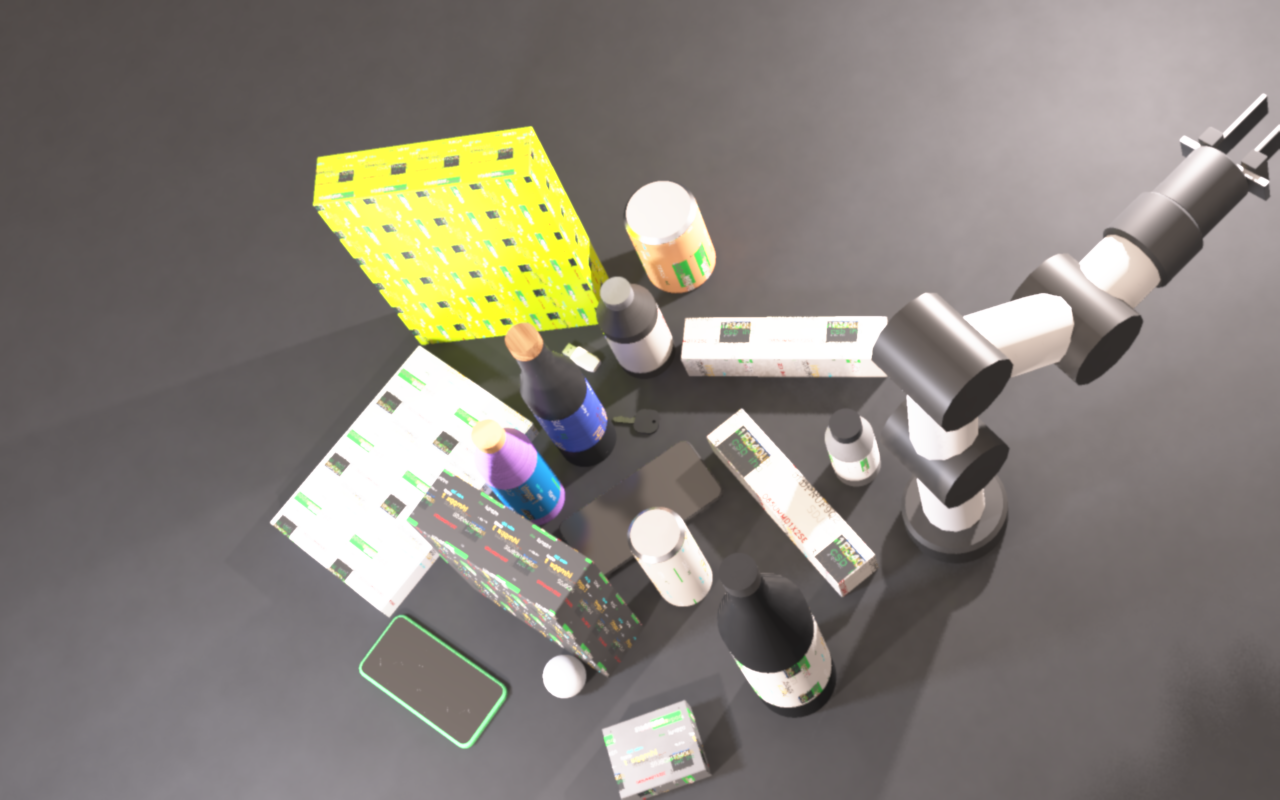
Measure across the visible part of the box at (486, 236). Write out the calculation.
Actual size ≈ 22.3 cm
Opposite edges: (352, 255), (580, 223)
Size in the image = sqrt((580 - 352)^2 + (255 - 223)^2) = 230 px
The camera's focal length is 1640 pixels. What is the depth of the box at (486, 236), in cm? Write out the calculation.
Depth = focal length * actual size / size in the image = 1640 * 22.3 / 230 = 159.0 cm
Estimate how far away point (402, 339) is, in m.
1.763
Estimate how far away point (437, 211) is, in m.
1.512
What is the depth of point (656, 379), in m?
1.672
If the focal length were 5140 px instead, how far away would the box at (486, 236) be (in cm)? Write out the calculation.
Depth = focal length * actual size / size in the image = 5140 * 22.3 / 230 = 498.4 cm
